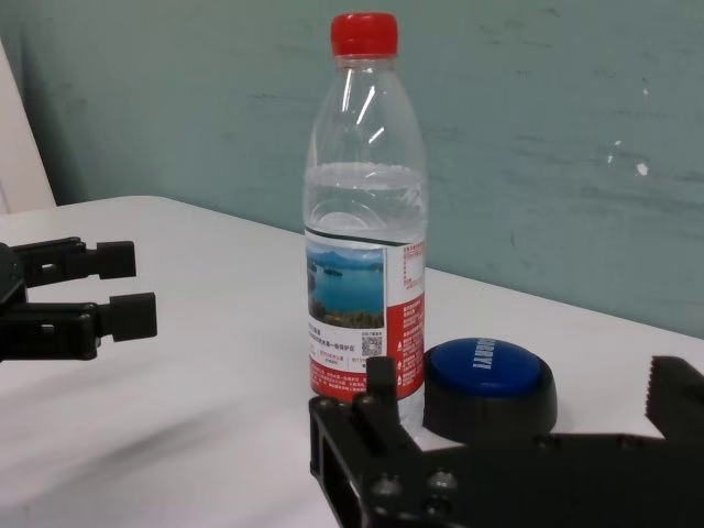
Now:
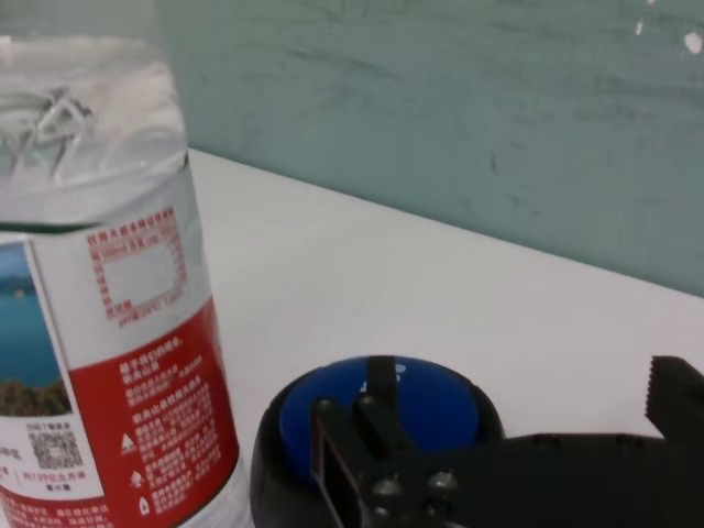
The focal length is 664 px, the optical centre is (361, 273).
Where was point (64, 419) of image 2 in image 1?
[379, 330]
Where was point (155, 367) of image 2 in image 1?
[413, 312]
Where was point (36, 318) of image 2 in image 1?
[380, 282]
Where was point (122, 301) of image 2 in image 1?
[409, 278]
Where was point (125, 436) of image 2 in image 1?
[400, 342]
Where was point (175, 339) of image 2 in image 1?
[419, 300]
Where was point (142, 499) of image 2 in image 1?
[399, 376]
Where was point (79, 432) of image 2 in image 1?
[384, 337]
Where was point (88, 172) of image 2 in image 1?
[407, 222]
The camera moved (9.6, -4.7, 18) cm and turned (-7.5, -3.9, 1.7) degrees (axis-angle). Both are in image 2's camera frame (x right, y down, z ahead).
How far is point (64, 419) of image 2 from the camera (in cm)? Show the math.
In image 1: (379, 330)
Lens distortion: small
Corrected for the turn = (379, 330) rotated by (7.5, 3.9, -1.7) degrees = (425, 242)
Disparity in x = 425 − 64 = 361 px
Pixels from centre = 425 − 361 = 64 px
Depth = (focal length × move right − pixels from centre × move ahead) ÷ disparity = (664 × 9.6 − 64 × 18) ÷ 361 = (6374.4 − 1152) ÷ 361 = 5222.4 ÷ 361 = 14.5 cm
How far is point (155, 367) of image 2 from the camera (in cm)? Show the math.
In image 1: (413, 312)
Lens distortion: small
Corrected for the turn = (413, 312) rotated by (7.5, 3.9, -1.7) degrees = (459, 223)
Disparity in x = 459 − 155 = 304 px
Pixels from centre = 459 − 361 = 98 px
Depth = (focal length × move right − pixels from centre × move ahead) ÷ disparity = (664 × 9.6 − 98 × 18) ÷ 304 = (6374.4 − 1764) ÷ 304 = 4610.4 ÷ 304 = 15.2 cm
